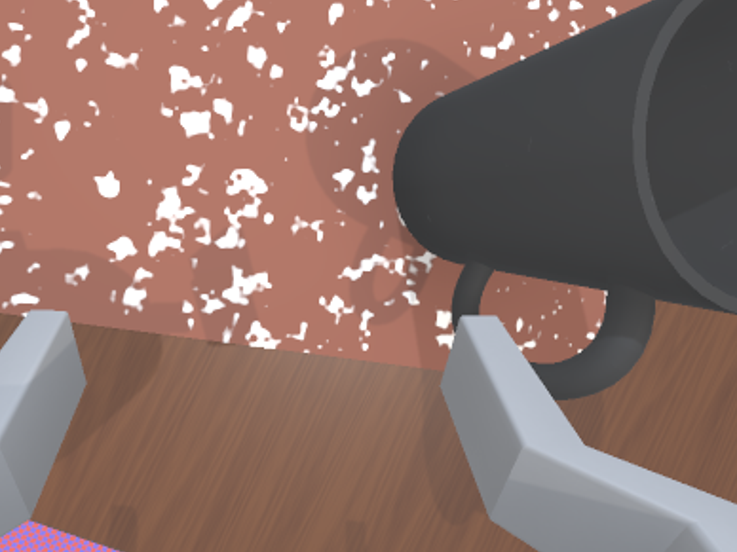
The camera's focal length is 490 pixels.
Input: Who's closer to the camera, the spot at (342, 545) or the spot at (196, 433)?
Output: spot at (196, 433)
Input: Who's closer to the camera, the spot at (365, 105) or the mug at pixel (718, 158)?
Output: mug at pixel (718, 158)
Input: Who's closer to the camera, the spot at (94, 458) or the spot at (37, 88)?
Output: spot at (37, 88)
